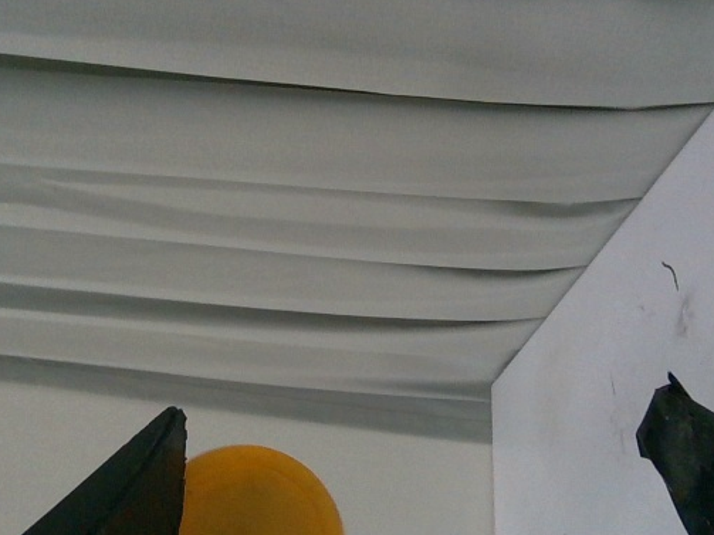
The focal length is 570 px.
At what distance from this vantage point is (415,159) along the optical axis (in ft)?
1.409

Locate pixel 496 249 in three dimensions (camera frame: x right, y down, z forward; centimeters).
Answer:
(13.6, -1.8, 55.5)

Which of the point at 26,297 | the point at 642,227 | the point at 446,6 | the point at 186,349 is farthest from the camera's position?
the point at 186,349

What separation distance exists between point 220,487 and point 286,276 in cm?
51.1

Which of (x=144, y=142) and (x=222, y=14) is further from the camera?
(x=144, y=142)

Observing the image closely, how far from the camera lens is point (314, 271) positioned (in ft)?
1.952

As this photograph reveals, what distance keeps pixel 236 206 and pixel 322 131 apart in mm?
129

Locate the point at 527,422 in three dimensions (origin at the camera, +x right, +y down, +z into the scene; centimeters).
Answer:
(21.9, 19.9, 72.4)

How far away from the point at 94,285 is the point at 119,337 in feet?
0.443

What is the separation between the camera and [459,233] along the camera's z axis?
1.743 feet

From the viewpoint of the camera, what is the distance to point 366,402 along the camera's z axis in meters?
0.887

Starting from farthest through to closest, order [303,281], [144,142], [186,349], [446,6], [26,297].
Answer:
1. [186,349]
2. [26,297]
3. [303,281]
4. [144,142]
5. [446,6]

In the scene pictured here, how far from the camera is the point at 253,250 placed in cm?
56.2

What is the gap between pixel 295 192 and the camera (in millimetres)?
480

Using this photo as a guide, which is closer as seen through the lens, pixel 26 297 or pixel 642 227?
pixel 642 227

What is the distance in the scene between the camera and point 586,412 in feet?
1.849

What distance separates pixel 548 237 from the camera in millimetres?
541

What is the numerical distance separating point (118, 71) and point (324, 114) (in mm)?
139

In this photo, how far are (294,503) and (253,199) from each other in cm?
41.4

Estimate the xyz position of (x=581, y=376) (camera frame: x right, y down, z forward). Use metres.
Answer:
(0.233, 0.114, 0.586)

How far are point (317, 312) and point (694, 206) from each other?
1.325 feet

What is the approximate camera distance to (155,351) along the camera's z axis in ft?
2.563

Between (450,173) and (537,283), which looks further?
(537,283)
